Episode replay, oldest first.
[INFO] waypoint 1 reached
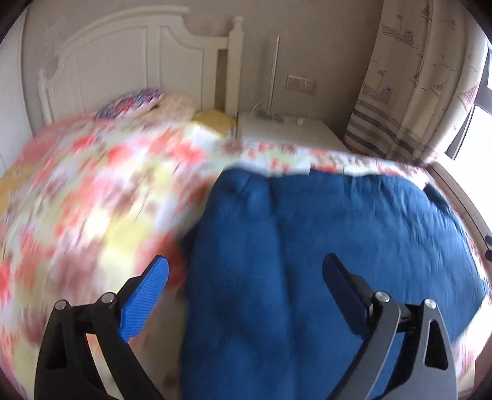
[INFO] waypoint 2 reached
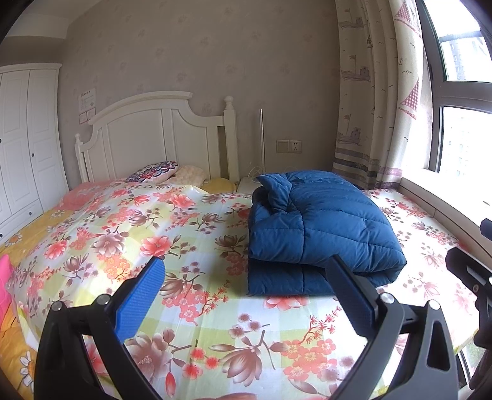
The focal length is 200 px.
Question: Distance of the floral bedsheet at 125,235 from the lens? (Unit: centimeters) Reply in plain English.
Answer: The distance from the camera to the floral bedsheet at 125,235 is 37.8 cm.

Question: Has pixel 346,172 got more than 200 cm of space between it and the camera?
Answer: no

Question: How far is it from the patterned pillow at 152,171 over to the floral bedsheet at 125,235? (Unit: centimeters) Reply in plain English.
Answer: Between the patterned pillow at 152,171 and the floral bedsheet at 125,235, the distance is 73.5 cm.

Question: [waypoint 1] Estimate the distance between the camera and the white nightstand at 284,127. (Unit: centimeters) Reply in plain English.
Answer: Relative to the camera, the white nightstand at 284,127 sits at a depth of 89.9 cm.

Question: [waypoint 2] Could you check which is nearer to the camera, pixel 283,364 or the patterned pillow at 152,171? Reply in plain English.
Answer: Weighing pixel 283,364 against the patterned pillow at 152,171 for camera distance, the nearer is pixel 283,364.

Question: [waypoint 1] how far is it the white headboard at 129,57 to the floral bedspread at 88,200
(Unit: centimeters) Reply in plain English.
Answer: Measured in 3D, the distance from the white headboard at 129,57 to the floral bedspread at 88,200 is 103.7 cm.

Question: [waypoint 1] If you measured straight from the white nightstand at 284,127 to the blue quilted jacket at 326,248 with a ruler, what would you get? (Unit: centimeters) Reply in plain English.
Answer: The straight-line distance between the white nightstand at 284,127 and the blue quilted jacket at 326,248 is 83.0 cm.

